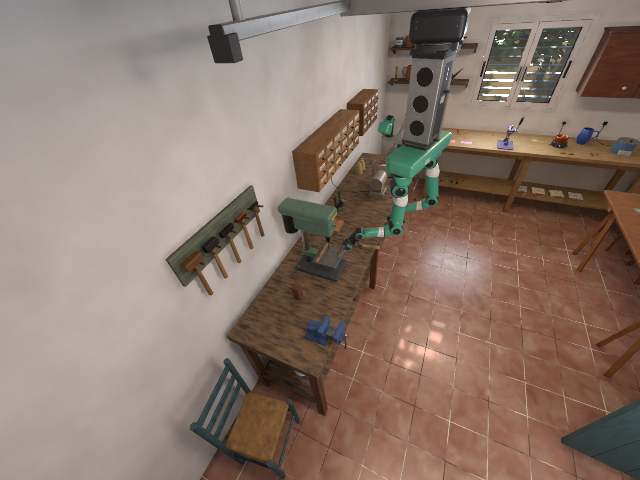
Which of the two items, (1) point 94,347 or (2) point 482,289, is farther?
(2) point 482,289

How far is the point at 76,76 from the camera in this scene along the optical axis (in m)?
0.842

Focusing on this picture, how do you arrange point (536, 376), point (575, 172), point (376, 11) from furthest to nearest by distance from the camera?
point (575, 172) > point (536, 376) > point (376, 11)

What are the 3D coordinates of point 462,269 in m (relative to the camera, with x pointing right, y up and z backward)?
(1.637, -0.339, -3.155)

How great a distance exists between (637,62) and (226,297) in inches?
171.40

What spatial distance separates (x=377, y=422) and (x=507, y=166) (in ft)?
12.633

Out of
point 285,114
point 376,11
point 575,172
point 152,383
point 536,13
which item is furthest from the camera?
point 575,172

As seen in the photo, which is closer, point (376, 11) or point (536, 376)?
point (376, 11)

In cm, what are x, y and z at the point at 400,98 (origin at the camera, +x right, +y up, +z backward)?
(117.6, 206.7, -401.2)

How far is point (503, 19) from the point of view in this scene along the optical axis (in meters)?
3.054

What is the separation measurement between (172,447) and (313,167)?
78.96 inches

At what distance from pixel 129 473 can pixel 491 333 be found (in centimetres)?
283.9

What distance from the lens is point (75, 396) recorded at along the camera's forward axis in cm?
105.5

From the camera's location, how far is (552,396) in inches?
84.84

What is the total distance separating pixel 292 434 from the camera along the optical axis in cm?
211.2

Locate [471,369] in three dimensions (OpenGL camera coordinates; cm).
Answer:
(129.7, -110.9, -235.1)

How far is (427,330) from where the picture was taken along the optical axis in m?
2.644

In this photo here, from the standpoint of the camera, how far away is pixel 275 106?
1.765m

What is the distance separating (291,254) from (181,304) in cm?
102.7

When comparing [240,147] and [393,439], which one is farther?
[393,439]

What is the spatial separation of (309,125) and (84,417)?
216.5 centimetres

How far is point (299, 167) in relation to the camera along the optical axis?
6.994ft

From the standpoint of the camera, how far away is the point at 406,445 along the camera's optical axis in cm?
200.4
